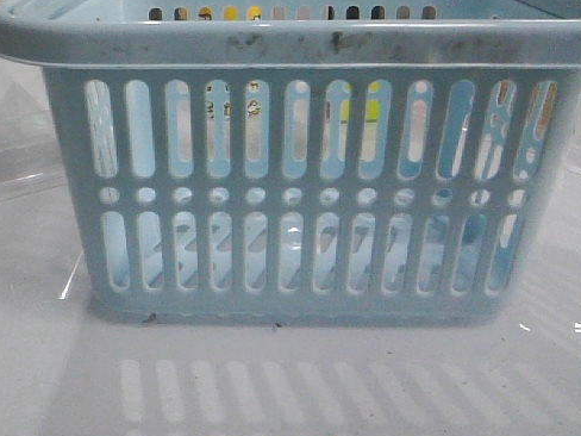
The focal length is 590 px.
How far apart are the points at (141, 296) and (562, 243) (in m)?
0.30
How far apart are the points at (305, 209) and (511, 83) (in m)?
0.12
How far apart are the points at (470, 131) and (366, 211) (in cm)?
6.5
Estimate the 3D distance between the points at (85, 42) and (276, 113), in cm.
9.4
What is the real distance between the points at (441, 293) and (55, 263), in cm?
25.2
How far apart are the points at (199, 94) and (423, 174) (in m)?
0.12
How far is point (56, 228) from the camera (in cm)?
44.7
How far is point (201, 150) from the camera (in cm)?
29.2
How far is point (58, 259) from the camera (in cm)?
40.8
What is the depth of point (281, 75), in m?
0.27
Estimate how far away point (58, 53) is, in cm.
25.0
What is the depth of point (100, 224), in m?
0.31
